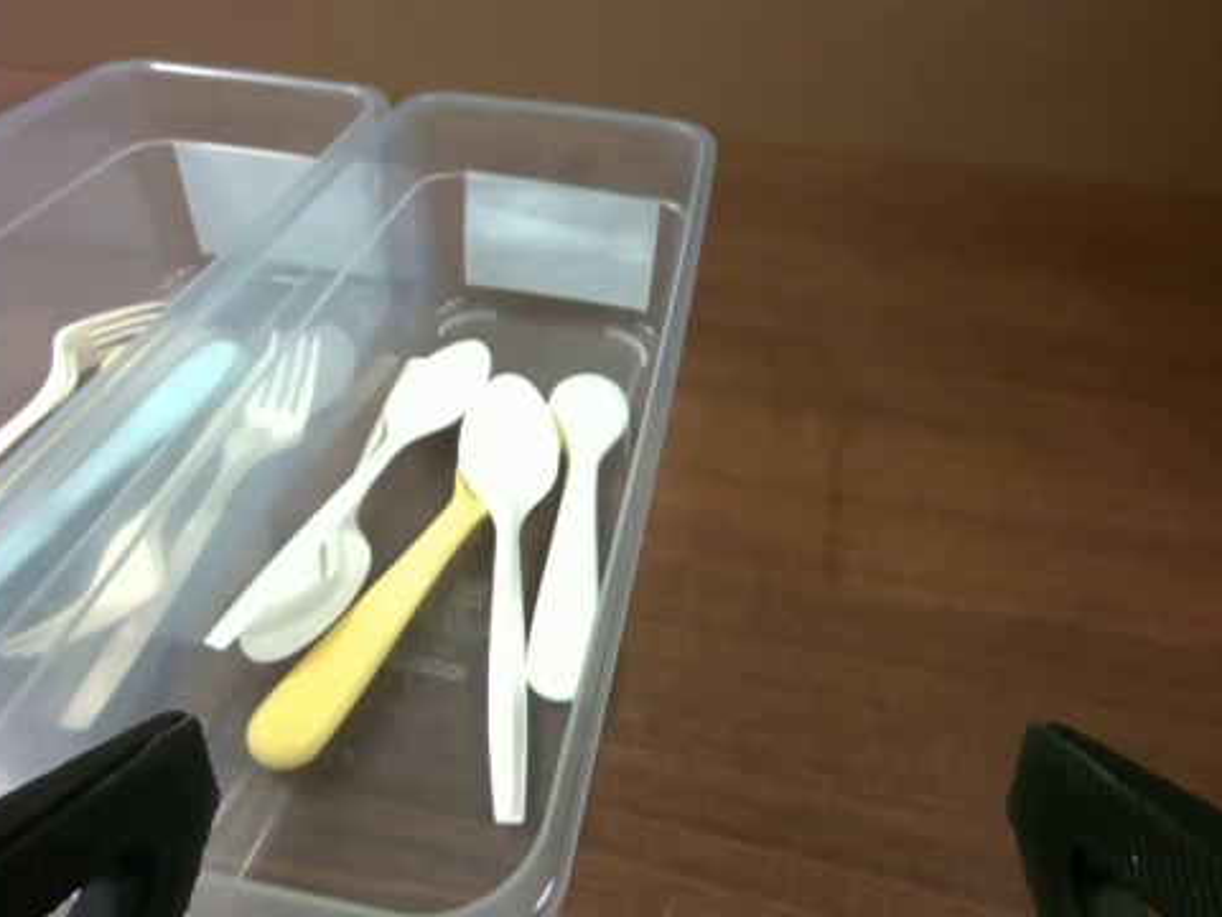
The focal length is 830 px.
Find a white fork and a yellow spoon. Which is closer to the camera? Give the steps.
White fork: pixel (276, 411), depth ≈ 33.3 cm
Yellow spoon: pixel (309, 701), depth ≈ 23.2 cm
Compare the depths: 23.2 < 33.3
Closer to the camera: yellow spoon
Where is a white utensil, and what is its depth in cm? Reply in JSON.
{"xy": [586, 398], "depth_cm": 34.9}
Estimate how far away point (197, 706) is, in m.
0.248
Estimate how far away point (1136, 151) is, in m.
0.551
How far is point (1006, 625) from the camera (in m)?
0.289
